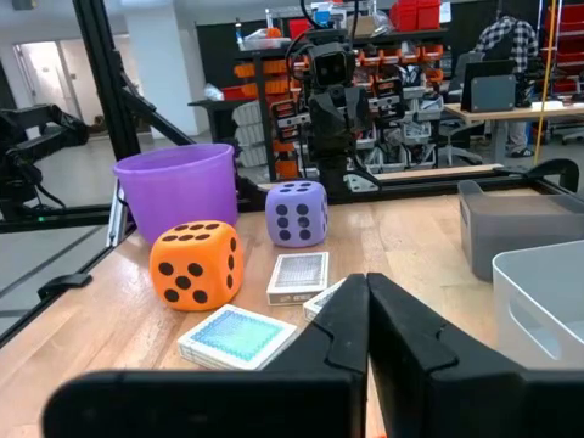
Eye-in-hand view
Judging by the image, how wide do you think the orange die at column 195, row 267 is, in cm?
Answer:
Looks like 10 cm.
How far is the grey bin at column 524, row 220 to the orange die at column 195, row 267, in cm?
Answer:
Best guess: 35 cm.
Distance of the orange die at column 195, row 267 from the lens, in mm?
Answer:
Its depth is about 414 mm.
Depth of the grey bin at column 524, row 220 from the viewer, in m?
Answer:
That's 0.41 m.
